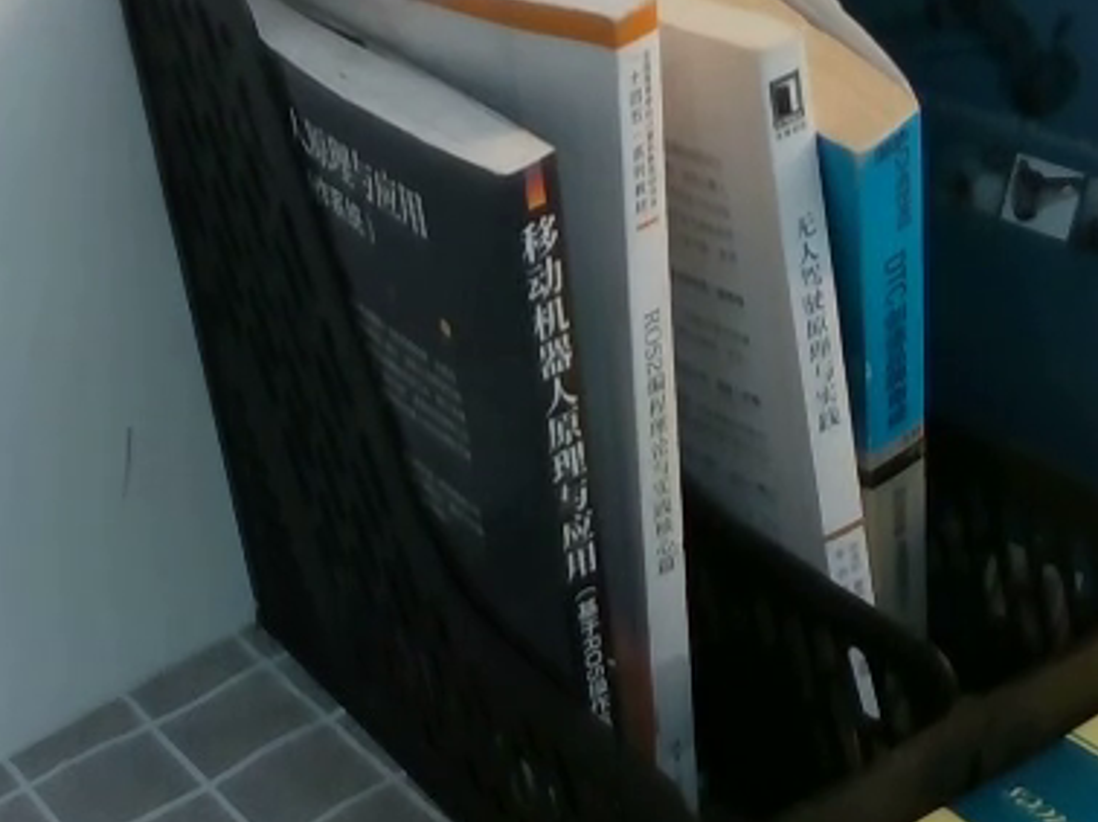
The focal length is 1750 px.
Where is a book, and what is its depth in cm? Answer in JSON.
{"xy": [434, 190], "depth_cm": 39.5}
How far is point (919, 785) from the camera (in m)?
0.44
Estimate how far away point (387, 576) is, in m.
0.53
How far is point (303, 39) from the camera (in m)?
0.44
